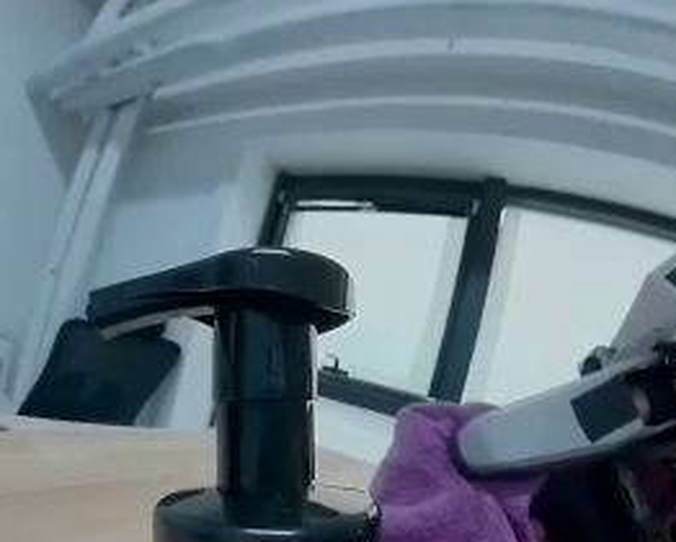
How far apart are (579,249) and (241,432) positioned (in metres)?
1.66

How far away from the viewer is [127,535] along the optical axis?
174 mm

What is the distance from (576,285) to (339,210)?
3.166ft

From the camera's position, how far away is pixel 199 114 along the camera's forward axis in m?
1.83

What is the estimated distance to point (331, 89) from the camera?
1613 millimetres

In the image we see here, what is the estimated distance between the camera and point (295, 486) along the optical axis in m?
0.08

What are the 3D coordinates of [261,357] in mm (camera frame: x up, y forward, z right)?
(-18, 82, -16)

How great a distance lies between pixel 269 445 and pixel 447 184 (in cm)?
165.6

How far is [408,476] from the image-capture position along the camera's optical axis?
151 millimetres

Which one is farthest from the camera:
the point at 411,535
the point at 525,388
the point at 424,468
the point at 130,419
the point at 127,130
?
the point at 127,130

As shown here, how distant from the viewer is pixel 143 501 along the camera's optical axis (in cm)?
23.1

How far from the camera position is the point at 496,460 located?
0.14 metres

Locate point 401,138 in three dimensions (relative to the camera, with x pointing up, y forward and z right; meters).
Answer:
(0.480, 1.486, 0.230)

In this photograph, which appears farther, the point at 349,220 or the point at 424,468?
the point at 349,220

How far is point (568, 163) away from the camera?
133.8 centimetres

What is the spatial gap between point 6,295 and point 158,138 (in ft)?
3.59

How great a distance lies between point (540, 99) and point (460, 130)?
0.30 meters

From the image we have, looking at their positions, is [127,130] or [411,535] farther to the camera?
[127,130]

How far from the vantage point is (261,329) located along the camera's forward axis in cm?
8.4

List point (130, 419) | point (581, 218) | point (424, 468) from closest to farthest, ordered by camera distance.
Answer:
point (424, 468), point (130, 419), point (581, 218)

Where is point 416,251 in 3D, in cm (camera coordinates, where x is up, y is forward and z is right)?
(8.0, 161.4, 30.9)

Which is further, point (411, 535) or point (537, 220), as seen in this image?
point (537, 220)

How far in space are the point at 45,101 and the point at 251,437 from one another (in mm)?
2397
